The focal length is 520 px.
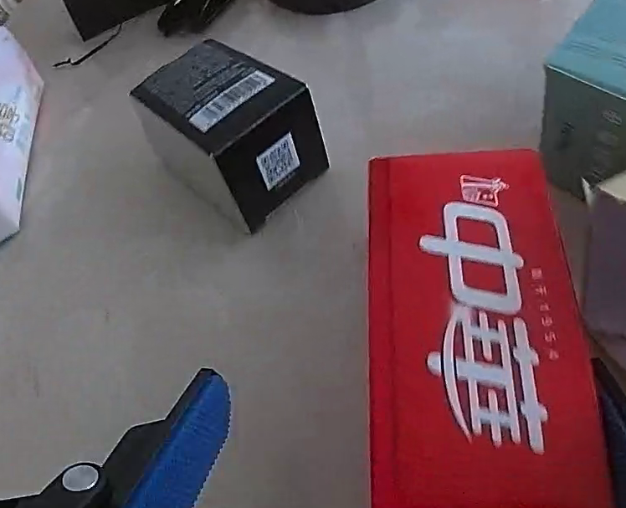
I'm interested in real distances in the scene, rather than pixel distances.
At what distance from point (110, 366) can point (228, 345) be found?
4.5cm

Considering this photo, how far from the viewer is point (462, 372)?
0.10 metres

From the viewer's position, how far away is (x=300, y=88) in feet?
0.53

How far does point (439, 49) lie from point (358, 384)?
0.530 feet

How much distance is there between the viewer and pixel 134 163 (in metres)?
0.23

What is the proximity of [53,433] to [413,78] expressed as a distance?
20.1 centimetres

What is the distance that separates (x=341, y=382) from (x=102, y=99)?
21.8 centimetres

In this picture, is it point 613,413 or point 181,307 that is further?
point 181,307

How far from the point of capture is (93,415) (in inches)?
6.13

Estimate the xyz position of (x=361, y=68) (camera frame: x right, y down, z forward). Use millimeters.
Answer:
(20, -86, 226)

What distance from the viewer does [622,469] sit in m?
0.08

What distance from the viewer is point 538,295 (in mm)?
104

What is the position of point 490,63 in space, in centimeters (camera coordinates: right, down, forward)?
(7.7, -8.6, 20.9)

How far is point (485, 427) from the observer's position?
0.09 metres

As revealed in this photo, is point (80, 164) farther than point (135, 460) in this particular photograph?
Yes

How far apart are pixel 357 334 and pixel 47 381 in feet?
0.38

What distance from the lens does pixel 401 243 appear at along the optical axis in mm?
119

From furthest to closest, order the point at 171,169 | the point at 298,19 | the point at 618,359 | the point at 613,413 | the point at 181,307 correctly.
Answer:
the point at 298,19 → the point at 171,169 → the point at 181,307 → the point at 618,359 → the point at 613,413

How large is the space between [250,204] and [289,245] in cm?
1.9

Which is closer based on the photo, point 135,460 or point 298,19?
point 135,460

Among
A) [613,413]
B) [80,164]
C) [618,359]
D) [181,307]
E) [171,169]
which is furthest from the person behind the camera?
[80,164]

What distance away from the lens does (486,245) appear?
0.373 ft

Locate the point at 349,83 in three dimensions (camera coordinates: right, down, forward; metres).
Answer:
(0.015, -0.076, 0.221)
